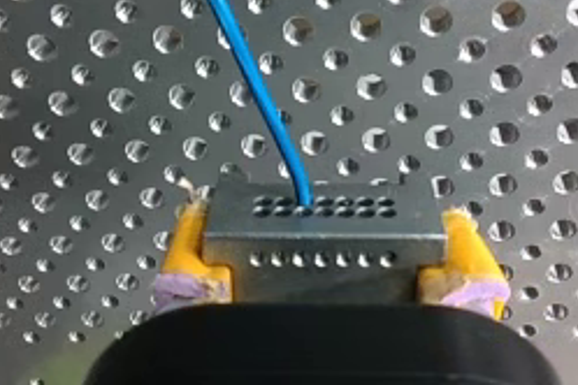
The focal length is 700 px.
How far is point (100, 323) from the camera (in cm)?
28.4
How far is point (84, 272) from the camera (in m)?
0.266
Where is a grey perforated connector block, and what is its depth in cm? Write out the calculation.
Position in the image: (333, 251)
Opposite edges: (205, 237), (441, 250)
Size in pixels = √((441 - 205)² + (250 - 237)²) = 236 px
Actual size ≈ 3.9 cm
Depth = focal length · actual size / size in pixels = 700 · 3.9 / 236 = 11.6 cm
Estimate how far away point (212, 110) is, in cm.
22.2
